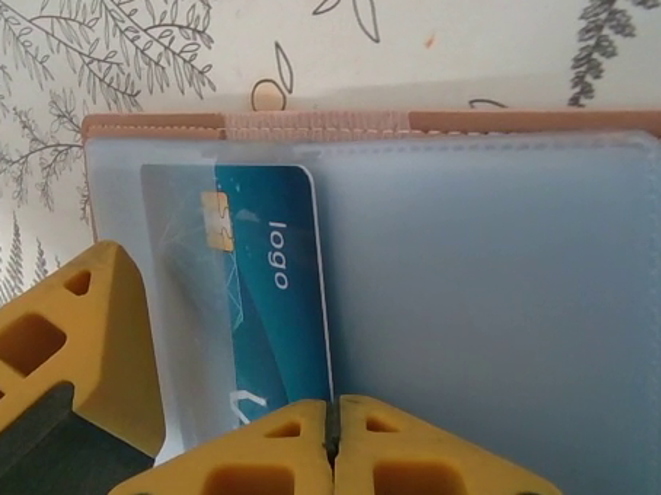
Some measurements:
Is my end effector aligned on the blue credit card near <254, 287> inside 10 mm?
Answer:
nope
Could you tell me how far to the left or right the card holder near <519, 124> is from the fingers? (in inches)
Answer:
right 1.0 in
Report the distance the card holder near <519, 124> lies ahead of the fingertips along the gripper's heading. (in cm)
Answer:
about 0.9 cm
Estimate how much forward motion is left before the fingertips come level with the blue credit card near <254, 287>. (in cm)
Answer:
about 2.1 cm
